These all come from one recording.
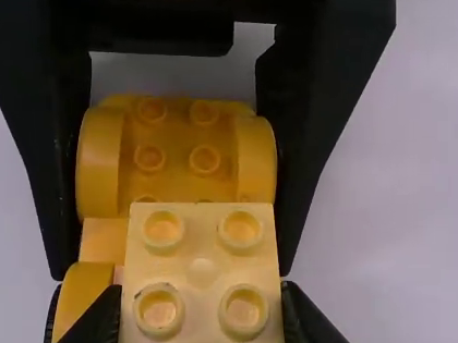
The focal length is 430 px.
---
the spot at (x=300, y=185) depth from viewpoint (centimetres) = 12.0
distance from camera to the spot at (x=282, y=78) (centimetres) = 12.0
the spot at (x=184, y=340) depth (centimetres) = 8.3
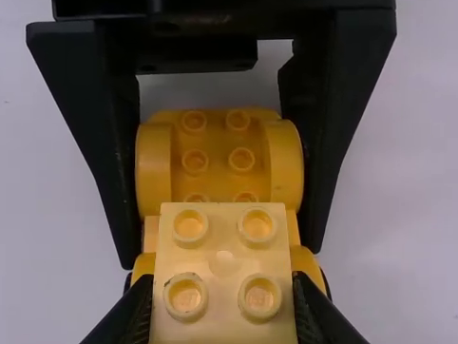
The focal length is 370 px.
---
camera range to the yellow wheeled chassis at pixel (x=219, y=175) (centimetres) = 12.6
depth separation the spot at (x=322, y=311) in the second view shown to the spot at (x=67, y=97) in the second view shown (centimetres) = 2.7
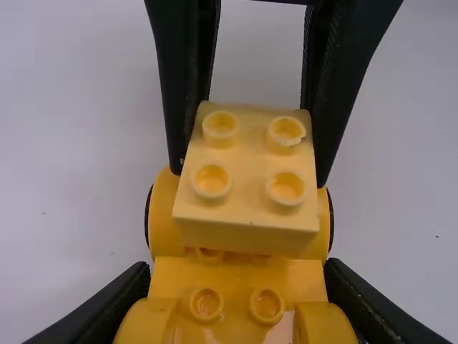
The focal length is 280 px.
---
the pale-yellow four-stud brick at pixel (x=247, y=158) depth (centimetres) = 7.3
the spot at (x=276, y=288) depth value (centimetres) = 7.9
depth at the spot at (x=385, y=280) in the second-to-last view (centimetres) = 14.0
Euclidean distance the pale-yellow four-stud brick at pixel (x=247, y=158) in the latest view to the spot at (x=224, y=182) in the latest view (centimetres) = 1.0
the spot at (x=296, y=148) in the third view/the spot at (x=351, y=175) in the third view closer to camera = spot at (x=296, y=148) in the third view
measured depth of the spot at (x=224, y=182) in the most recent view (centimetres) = 6.8
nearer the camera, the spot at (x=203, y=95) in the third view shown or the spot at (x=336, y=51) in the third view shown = spot at (x=336, y=51) in the third view shown
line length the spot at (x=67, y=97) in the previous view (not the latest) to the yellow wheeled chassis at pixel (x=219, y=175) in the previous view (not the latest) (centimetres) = 5.3
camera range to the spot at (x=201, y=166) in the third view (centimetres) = 6.8
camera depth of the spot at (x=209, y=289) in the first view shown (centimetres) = 8.8
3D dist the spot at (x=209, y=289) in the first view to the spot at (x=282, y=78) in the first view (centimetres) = 6.2
